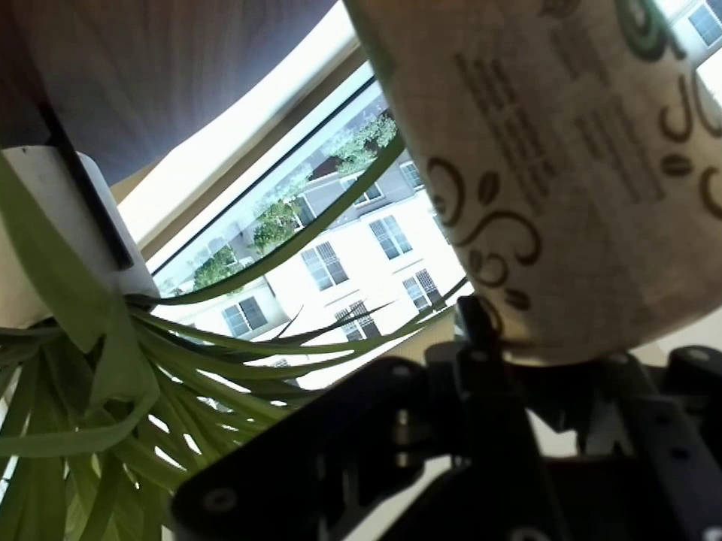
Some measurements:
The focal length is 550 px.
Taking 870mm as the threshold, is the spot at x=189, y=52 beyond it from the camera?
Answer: nope
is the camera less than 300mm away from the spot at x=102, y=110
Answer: nope
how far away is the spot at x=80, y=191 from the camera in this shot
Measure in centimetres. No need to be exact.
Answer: It's about 34cm away.
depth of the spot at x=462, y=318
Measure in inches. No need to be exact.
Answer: I'd say 6in.
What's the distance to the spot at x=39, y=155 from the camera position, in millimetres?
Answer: The depth is 335mm.
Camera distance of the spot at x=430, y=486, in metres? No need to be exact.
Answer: It's about 0.09m away.
